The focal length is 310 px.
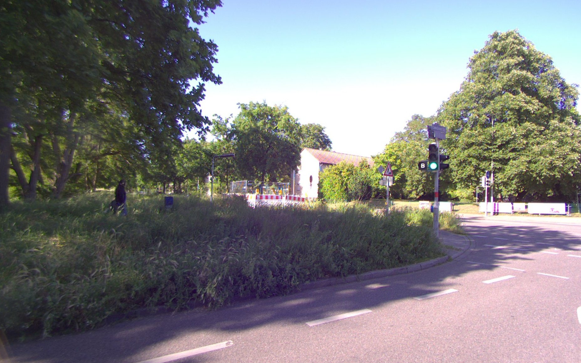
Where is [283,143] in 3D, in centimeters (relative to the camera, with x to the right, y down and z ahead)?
(-74, -369, 3094)

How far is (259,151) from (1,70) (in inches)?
1135

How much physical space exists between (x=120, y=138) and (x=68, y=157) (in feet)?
14.8

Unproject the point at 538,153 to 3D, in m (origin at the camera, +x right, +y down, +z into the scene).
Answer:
(19.36, -2.13, 23.98)

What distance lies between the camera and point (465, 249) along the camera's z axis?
8.83m

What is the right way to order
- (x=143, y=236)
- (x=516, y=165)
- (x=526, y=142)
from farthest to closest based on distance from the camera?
(x=526, y=142)
(x=516, y=165)
(x=143, y=236)

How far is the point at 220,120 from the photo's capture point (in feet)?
134

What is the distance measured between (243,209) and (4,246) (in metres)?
4.67

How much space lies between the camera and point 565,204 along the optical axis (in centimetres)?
2961

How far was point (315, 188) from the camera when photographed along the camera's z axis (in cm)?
5763

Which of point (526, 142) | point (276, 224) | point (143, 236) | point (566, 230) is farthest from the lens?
point (526, 142)

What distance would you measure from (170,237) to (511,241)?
10548mm

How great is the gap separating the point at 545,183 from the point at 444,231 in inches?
791

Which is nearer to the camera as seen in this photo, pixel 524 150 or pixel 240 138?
pixel 524 150

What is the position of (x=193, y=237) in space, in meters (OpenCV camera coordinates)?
(-2.15, 1.19, 6.88)

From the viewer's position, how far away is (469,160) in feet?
92.4

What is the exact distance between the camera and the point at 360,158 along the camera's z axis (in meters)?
59.3

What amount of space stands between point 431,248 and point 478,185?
25.8 meters

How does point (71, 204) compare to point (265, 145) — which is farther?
point (265, 145)

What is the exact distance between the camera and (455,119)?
94.9ft

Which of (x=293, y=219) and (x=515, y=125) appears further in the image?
(x=515, y=125)

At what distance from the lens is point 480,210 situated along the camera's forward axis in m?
28.4

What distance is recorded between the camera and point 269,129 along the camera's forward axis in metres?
32.2
